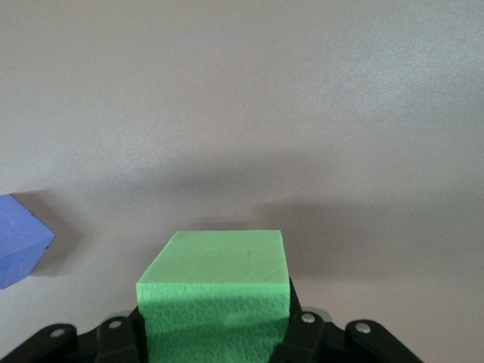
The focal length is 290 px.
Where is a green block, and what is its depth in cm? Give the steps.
Location: (214, 294)
Edge pixels: (138, 296), (289, 296)
Apparent size = 289 - 138 = 151 px
Physical size ≈ 5.9 cm
Depth = focal length · physical size / apparent size = 290 · 5.9 / 151 = 11.3 cm
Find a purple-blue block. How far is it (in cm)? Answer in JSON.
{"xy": [26, 238], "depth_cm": 24.4}
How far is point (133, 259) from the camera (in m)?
0.255
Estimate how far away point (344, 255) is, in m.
0.220
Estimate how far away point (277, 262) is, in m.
0.127
